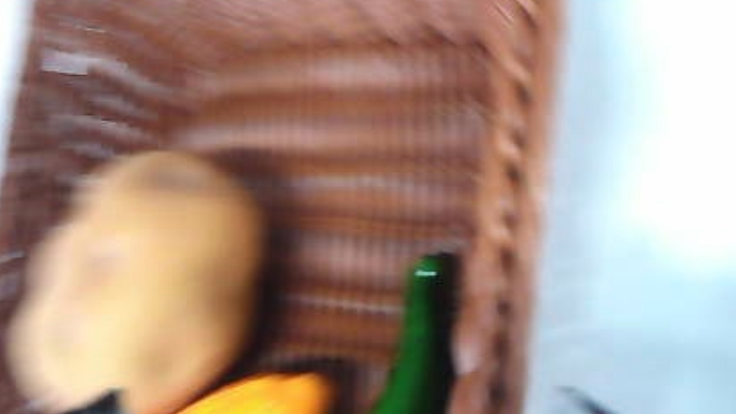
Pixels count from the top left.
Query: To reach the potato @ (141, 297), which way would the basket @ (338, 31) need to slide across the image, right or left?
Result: left
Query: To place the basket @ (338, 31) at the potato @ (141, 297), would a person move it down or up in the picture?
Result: down
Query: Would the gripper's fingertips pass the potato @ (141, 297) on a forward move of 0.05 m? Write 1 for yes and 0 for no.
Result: 0
